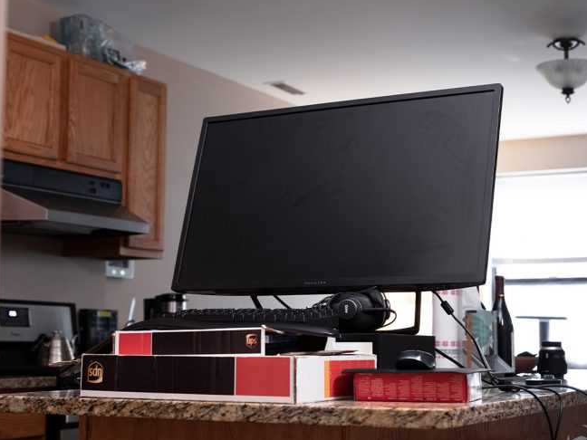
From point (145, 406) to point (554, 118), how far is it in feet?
19.6

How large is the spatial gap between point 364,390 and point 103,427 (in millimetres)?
499

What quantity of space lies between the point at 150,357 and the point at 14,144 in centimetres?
273

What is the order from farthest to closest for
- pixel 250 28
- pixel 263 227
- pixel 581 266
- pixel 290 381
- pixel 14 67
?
pixel 581 266
pixel 250 28
pixel 14 67
pixel 263 227
pixel 290 381

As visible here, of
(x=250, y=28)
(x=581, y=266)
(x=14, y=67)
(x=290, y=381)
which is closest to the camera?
(x=290, y=381)

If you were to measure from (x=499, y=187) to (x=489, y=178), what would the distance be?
6.35 meters

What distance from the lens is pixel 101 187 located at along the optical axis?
4.19m

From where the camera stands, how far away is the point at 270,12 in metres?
4.44

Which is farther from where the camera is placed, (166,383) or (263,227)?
(263,227)

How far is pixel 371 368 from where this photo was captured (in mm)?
1279

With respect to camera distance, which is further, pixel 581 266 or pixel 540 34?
pixel 581 266

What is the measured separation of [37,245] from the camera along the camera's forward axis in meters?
4.31

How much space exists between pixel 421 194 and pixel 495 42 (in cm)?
369

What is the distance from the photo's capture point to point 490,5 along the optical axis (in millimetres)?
4346

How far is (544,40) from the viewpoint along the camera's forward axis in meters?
4.88

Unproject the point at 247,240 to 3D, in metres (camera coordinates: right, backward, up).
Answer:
(-0.08, -1.57, -0.03)

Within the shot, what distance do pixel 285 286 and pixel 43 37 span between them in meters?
2.95

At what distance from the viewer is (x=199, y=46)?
5.02 metres

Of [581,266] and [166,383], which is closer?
[166,383]

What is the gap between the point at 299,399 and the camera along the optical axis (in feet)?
3.70

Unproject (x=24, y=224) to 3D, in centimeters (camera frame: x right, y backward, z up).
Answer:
(-111, -381, -2)

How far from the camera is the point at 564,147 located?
7302 mm

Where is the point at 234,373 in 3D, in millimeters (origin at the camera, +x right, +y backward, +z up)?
(-75, -1175, -195)
